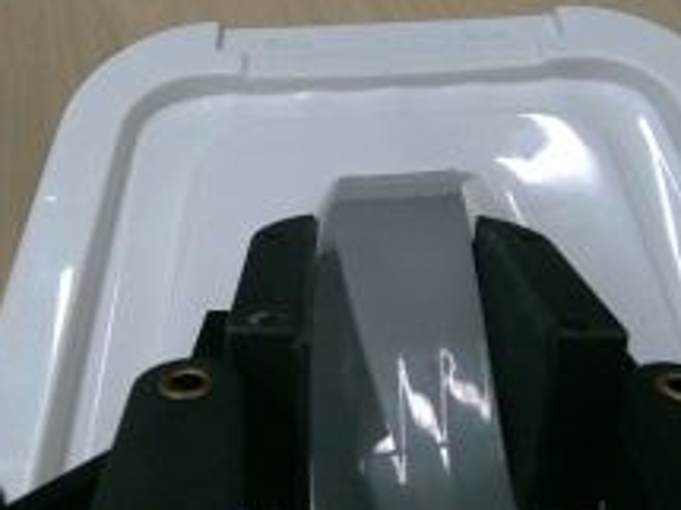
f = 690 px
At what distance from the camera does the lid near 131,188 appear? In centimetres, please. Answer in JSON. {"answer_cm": 17}
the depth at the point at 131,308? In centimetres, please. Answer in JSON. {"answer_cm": 14}
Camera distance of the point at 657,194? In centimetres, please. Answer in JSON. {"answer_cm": 16}
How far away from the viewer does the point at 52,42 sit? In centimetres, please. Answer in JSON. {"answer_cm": 41}
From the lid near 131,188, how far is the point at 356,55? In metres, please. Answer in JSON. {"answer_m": 0.07}
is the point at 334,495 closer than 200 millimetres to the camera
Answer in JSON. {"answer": true}
